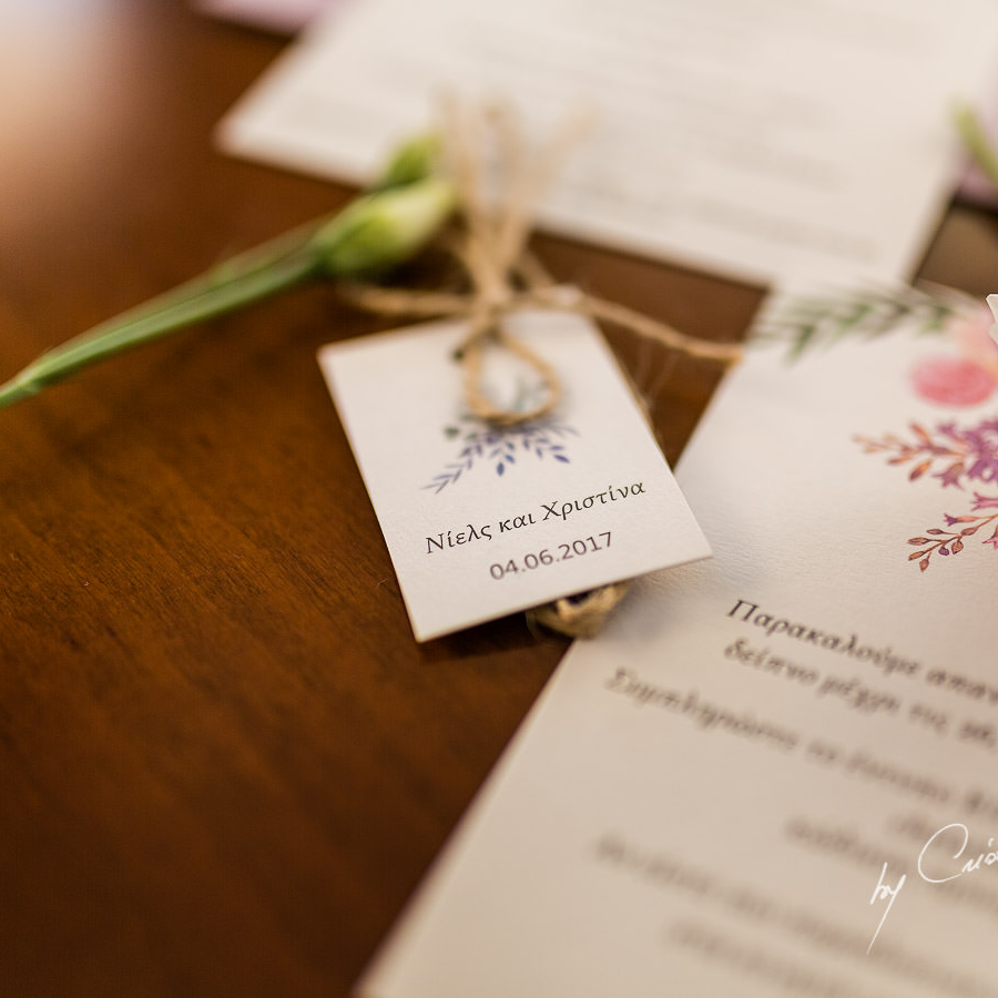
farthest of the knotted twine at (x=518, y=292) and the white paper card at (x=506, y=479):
the knotted twine
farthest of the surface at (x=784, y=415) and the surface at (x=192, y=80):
the surface at (x=192, y=80)
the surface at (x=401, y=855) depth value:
13 cm
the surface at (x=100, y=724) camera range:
14 cm
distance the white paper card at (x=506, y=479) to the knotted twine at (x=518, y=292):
4 cm
